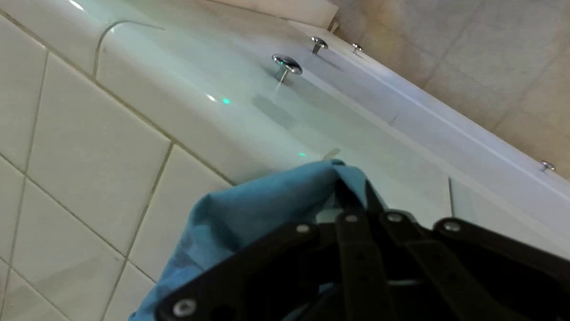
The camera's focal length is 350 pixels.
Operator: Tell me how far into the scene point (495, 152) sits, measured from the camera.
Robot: 66.2 centimeters.
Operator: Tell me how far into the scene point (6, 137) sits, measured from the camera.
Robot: 29.1 centimeters.
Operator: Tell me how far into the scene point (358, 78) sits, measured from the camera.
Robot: 58.4 centimeters.
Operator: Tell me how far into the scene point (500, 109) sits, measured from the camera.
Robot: 105.2 centimeters.
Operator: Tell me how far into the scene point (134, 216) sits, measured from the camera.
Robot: 26.0 centimeters.
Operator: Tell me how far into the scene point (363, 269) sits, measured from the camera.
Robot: 9.2 centimeters.
